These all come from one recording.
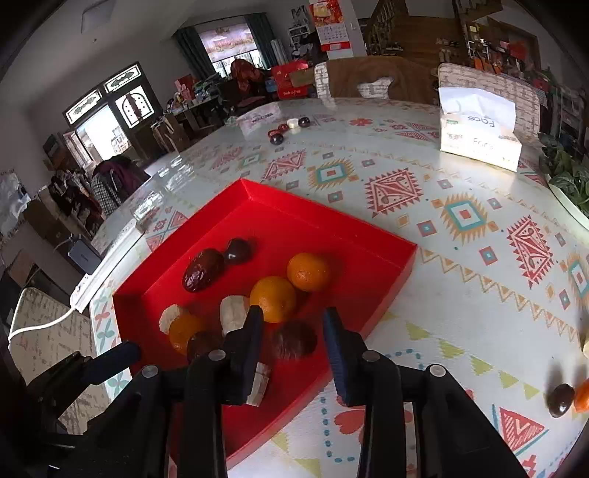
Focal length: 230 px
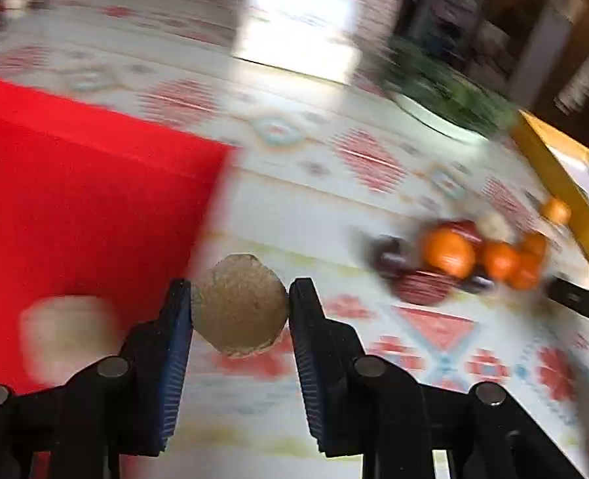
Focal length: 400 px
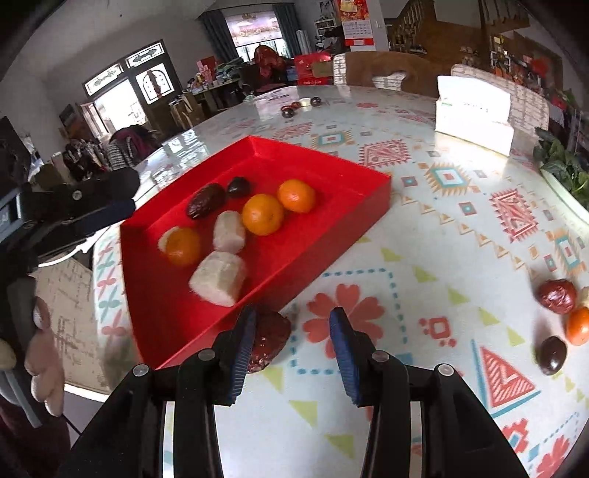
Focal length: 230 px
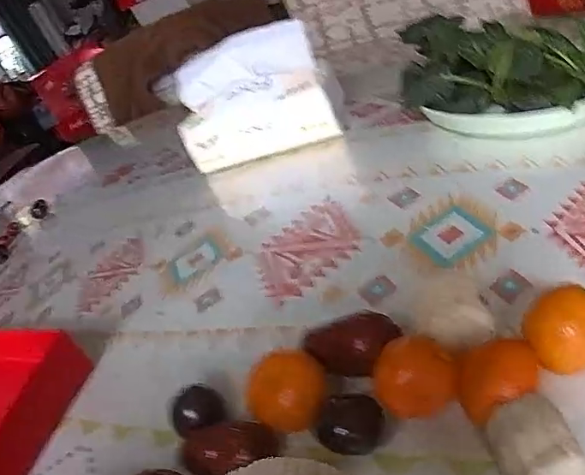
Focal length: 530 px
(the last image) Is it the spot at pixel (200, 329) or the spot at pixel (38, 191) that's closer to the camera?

spot at pixel (200, 329)

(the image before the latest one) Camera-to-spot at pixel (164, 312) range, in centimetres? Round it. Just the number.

17

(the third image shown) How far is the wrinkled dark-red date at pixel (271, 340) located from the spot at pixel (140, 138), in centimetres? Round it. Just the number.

133

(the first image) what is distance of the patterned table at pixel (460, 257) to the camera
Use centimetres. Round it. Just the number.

16

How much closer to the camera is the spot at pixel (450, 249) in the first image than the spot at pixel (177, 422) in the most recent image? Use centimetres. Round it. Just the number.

6

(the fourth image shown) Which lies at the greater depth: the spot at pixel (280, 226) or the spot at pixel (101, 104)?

spot at pixel (101, 104)

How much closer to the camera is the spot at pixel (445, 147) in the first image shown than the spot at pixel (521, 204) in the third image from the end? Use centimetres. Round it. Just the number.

18

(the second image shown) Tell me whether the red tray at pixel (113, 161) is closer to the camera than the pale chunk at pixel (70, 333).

No

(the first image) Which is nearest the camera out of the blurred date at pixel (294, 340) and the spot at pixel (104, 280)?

blurred date at pixel (294, 340)

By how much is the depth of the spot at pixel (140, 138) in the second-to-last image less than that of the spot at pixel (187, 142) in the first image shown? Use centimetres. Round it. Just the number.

262

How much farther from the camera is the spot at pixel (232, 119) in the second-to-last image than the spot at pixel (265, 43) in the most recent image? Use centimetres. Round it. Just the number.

10

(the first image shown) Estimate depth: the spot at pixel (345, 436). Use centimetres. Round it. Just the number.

11

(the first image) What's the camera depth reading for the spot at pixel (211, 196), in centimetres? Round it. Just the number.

36

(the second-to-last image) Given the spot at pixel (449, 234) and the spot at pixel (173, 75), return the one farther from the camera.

spot at pixel (173, 75)

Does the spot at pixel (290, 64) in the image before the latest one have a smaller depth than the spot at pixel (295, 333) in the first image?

No

